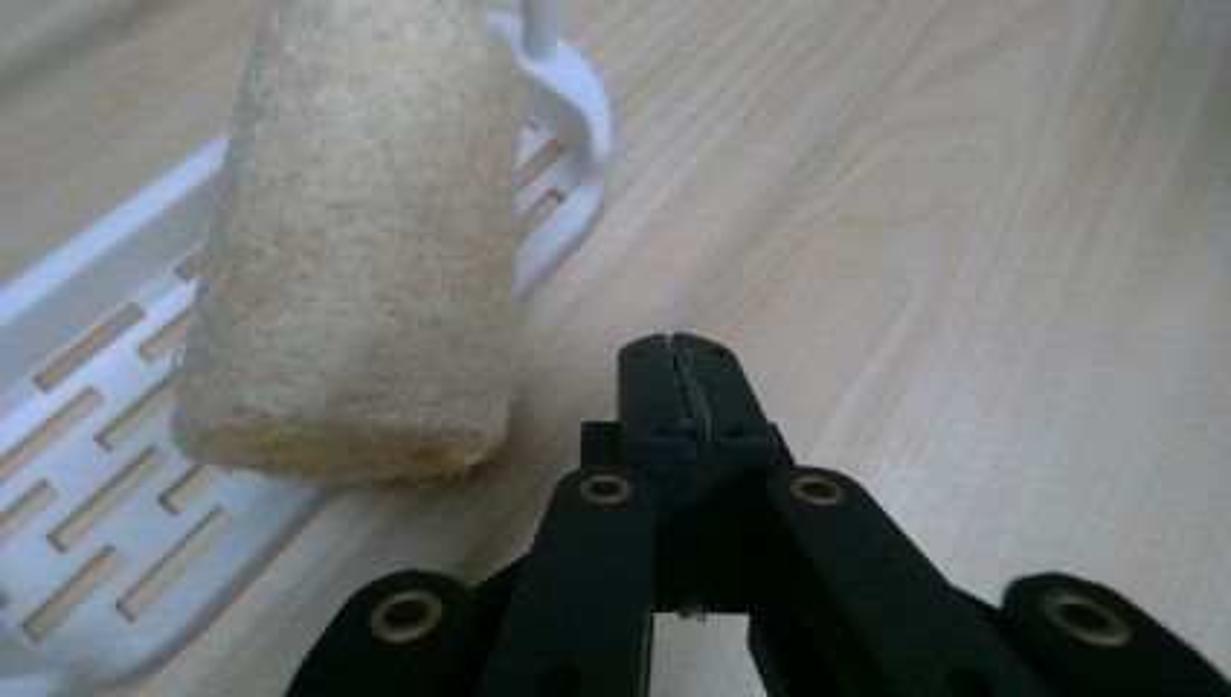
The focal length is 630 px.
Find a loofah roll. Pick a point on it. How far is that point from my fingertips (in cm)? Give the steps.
Where the fingertips would meet: at (672, 384), depth ≈ 11.2 cm
Loofah roll: at (344, 384), depth ≈ 8.8 cm
Ahead = object depth - fingertip depth = 8.8 - 11.2 = -2.4 cm
Right of the fingertips ≈ -4.8 cm
Down from the fingertips ≈ -0.1 cm
Distance = sqrt(ahead^2 + right^2 + down^2) = sqrt((-2.4)^2 + (-4.8)^2 + (-0.1)^2) = 5.4 cm
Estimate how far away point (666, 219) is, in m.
0.151
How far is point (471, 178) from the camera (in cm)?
10.2
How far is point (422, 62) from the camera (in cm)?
9.8
